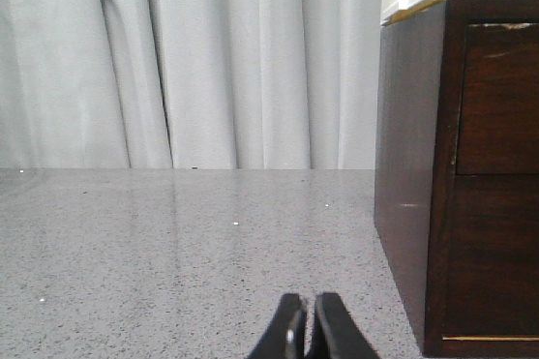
Operator: How far is the drawer near x=523, y=95 from the fingertips, broken down into sideways, up-down and forward-back (cm)? Format: JSON Count left and down and forward as positive.
Robot: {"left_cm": -11.5, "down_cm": -3.1, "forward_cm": 15.6}
